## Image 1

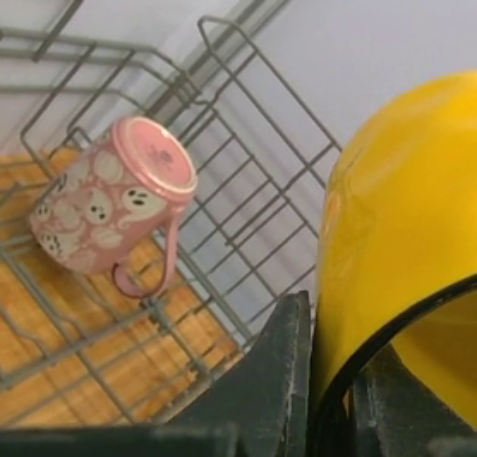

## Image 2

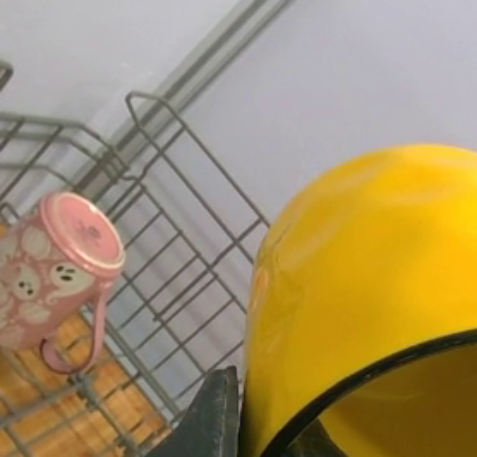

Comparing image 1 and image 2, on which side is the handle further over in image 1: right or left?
right

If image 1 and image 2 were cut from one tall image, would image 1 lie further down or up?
down

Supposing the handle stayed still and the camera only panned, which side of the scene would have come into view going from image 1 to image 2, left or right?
right

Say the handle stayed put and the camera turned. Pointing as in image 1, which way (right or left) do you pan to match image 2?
right

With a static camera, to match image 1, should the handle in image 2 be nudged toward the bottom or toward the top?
toward the top

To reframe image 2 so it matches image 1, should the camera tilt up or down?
down

